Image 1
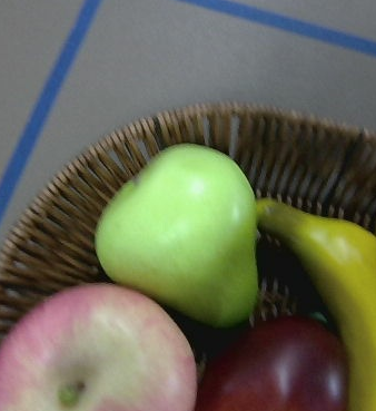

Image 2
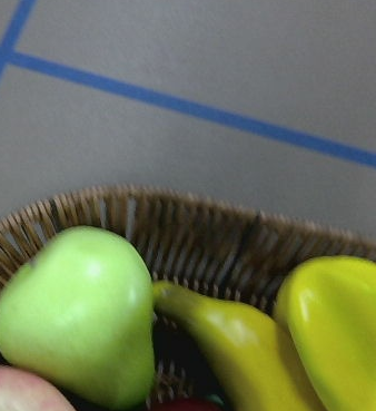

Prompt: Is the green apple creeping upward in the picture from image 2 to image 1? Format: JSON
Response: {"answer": "yes"}

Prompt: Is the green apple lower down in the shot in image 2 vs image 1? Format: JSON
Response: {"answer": "yes"}

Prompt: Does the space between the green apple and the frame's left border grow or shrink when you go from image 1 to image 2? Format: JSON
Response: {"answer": "shrink"}

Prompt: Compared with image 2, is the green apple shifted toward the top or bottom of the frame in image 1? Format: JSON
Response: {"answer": "top"}

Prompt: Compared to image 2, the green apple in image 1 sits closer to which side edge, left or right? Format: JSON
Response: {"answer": "right"}

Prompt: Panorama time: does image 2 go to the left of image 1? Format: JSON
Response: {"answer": "no"}

